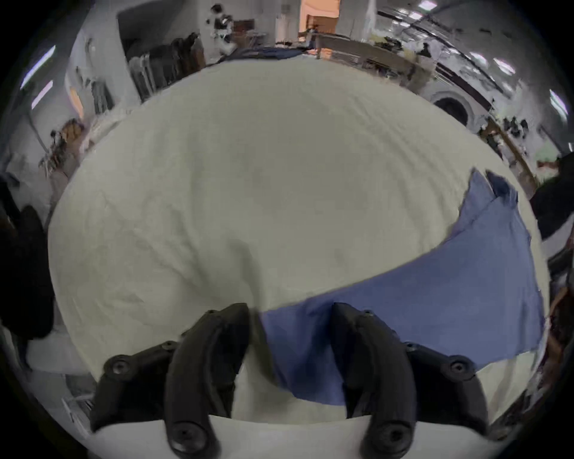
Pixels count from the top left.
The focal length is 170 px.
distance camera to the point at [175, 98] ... 260 mm
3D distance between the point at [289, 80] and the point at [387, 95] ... 273 mm
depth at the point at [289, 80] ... 279 mm
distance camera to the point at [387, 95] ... 311 mm
